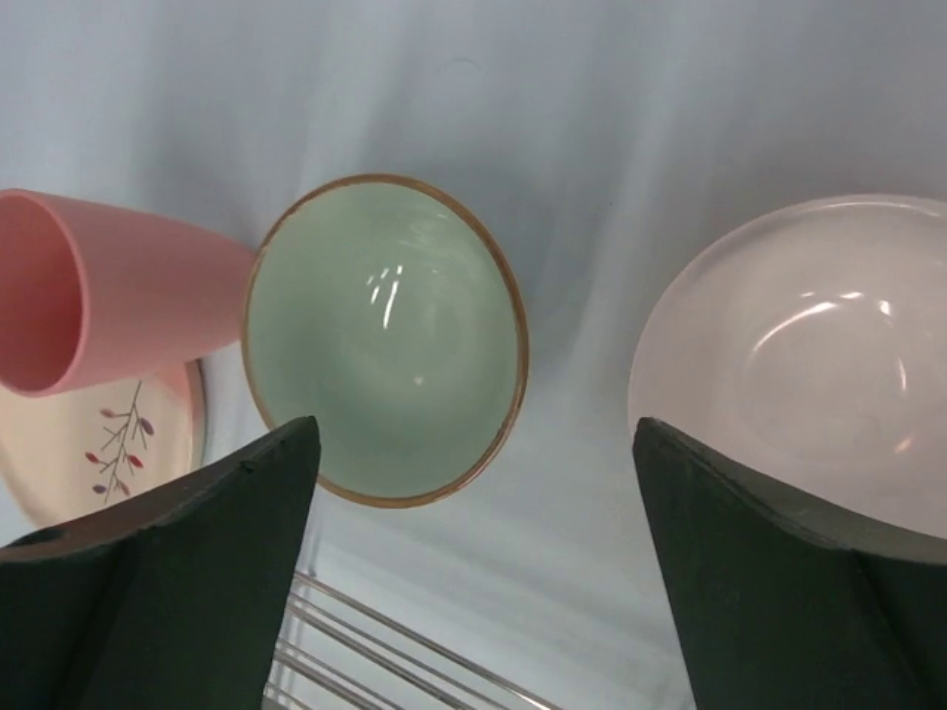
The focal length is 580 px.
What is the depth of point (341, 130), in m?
0.27
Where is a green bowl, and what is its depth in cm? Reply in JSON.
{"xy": [386, 317], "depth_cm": 27.2}
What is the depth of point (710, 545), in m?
0.10
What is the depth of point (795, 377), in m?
0.21
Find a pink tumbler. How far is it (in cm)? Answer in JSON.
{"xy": [113, 292], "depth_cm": 21.2}
